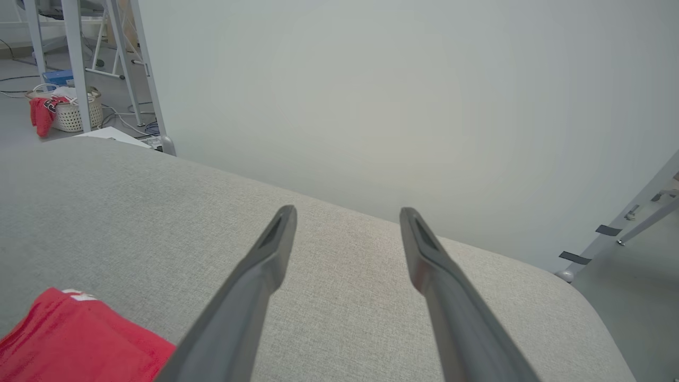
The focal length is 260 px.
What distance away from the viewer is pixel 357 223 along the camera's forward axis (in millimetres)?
439

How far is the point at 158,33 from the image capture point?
0.632m

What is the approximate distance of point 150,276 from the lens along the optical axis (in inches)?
11.45

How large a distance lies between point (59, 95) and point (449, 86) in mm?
1702

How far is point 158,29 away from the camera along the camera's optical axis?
0.626 m

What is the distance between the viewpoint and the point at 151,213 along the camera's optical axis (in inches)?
14.55

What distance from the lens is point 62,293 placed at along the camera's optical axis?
0.694 ft

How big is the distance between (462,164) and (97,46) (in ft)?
9.334

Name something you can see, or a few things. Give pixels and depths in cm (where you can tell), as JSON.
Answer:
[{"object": "garment", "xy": [80, 340], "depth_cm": 19.9}, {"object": "basket", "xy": [75, 112]}]

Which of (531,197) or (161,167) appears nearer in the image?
(161,167)

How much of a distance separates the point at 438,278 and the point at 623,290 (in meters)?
1.520

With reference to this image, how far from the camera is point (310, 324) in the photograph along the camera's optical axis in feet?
0.906

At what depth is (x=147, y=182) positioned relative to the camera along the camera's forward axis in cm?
42.7

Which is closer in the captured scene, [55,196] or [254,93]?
[55,196]

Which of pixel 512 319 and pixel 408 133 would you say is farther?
pixel 408 133

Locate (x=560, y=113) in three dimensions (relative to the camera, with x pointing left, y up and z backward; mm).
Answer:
(-398, 136, -452)

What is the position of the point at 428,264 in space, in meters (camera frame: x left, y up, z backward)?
(-0.027, -0.022, -0.077)

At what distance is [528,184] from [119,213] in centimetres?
72.9
